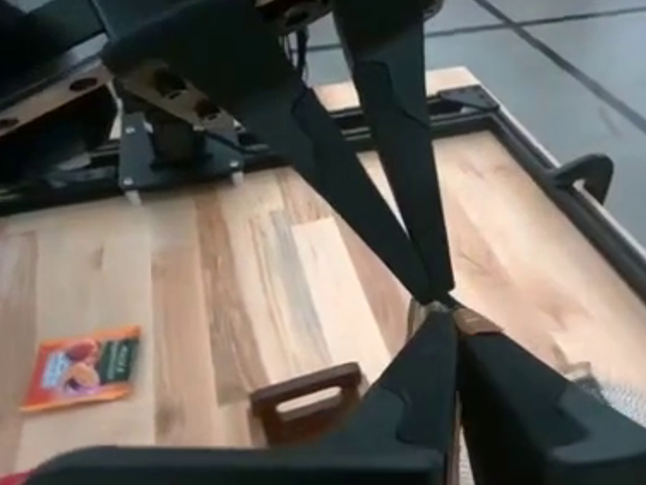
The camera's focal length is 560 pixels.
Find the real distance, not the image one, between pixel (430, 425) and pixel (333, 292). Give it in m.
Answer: About 0.429 m.
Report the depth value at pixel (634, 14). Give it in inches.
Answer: About 123.1 in.
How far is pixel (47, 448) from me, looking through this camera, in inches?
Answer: About 16.0 in.
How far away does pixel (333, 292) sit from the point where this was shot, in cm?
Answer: About 49.1 cm.
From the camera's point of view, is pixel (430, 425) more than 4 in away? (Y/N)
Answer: N.
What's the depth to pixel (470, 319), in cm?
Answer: About 10.1 cm.
